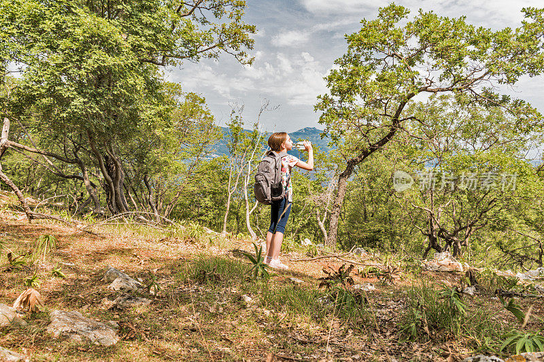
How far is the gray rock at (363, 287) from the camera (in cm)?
385.5
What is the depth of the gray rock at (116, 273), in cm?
327.3
